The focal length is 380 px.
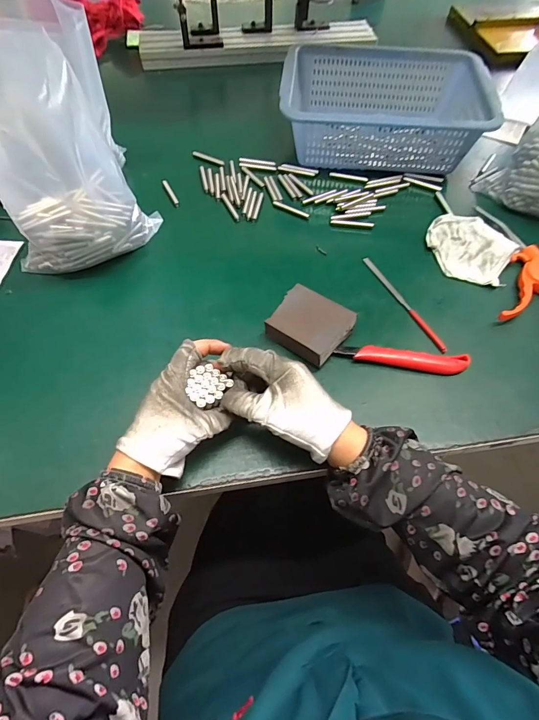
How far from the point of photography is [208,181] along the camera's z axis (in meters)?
0.58

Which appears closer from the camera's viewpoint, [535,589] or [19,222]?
[535,589]

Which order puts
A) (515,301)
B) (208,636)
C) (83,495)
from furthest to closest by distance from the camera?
(515,301), (208,636), (83,495)

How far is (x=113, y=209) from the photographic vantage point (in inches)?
17.81

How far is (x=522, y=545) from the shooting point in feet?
0.92

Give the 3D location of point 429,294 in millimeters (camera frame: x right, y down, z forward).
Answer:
(196, -81, 470)

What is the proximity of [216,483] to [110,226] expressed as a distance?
31.6 cm

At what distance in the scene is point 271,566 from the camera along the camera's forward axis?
1.663ft

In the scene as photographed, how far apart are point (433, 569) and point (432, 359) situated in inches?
7.85

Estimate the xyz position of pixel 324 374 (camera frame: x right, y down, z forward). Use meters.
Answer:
(0.059, 0.016, 0.413)

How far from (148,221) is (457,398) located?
1.469ft

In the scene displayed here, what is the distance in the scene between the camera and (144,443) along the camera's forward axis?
0.31 metres

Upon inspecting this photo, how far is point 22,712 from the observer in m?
0.21

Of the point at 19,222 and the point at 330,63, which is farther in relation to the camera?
the point at 330,63

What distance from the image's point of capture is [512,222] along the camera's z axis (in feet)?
1.88

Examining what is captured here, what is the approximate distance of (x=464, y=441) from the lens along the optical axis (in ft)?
1.23

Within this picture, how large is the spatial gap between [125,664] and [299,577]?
289 mm

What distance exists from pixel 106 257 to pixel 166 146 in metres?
0.28

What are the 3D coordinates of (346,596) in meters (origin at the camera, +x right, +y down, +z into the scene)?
(0.086, 0.267, 0.433)

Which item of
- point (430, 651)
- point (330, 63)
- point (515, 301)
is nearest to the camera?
point (430, 651)

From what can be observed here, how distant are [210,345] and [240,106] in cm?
78.3

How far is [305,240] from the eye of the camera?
0.52 m
